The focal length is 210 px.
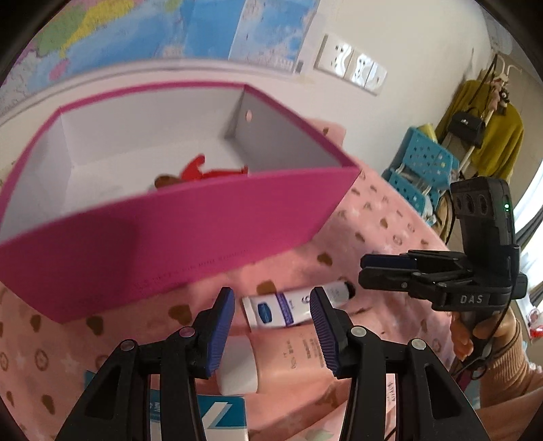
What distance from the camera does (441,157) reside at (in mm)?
546

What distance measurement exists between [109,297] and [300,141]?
0.231 meters

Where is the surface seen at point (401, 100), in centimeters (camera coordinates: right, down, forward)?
(41.8, -44.3, 47.2)

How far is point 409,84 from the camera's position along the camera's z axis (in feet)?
1.394

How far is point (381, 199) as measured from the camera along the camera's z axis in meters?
0.357

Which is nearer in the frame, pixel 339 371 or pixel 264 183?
pixel 339 371

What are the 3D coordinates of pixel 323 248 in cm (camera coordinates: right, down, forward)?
(5.7, 1.2, 23.2)

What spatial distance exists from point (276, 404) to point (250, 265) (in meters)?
0.125

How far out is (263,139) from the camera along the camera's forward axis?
264 millimetres

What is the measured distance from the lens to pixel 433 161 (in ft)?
1.911

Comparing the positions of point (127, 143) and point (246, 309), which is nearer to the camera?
point (246, 309)

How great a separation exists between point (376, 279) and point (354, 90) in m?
0.465

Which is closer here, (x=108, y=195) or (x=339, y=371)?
(x=339, y=371)

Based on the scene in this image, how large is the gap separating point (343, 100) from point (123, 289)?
53.8 centimetres

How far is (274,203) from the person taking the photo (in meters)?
0.134

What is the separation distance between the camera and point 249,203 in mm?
121

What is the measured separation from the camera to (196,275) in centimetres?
15.7

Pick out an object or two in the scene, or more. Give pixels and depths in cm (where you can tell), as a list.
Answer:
- blue label (292,306): 16.2 cm
- blue-and-white carton (218,416)
- red corkscrew (210,171)
- brown handle (163,180): 18.4 cm
- pink box (189,234): 11.3 cm
- larger pink tube (288,360): 12.0 cm
